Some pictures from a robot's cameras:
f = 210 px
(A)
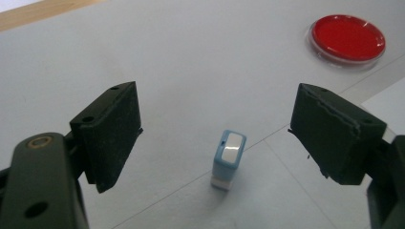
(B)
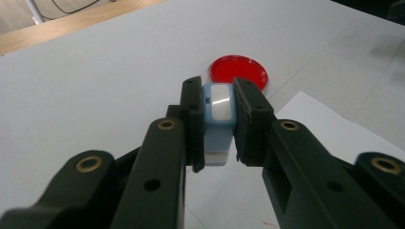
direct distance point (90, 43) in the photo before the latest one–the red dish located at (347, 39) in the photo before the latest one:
301 mm
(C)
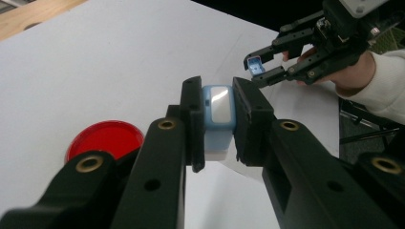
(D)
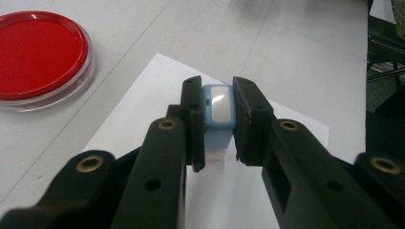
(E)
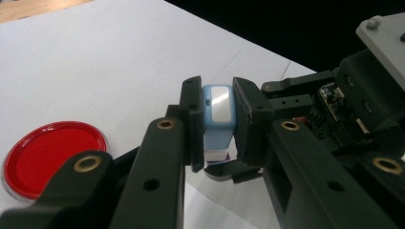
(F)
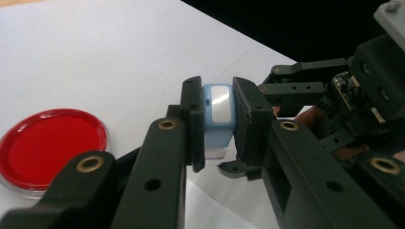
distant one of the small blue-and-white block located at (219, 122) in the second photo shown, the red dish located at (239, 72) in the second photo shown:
the red dish
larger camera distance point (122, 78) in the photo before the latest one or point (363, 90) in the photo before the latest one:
point (122, 78) in the photo before the latest one
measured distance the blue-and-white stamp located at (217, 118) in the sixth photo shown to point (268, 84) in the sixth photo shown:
79 mm
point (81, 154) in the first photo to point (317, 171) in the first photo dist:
169 mm
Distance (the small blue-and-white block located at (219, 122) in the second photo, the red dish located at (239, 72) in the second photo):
188 mm
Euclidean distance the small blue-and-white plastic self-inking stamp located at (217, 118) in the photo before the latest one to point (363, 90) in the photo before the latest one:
83 mm
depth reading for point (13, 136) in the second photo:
204 mm
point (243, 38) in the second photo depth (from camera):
349 mm
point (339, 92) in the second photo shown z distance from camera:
283 mm
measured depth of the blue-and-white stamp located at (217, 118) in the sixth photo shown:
102 mm
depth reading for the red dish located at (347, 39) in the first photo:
232 mm
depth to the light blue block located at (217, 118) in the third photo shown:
101 mm
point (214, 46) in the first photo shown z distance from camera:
246 mm
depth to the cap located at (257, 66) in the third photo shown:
257 mm
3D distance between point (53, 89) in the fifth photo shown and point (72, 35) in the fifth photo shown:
120 mm
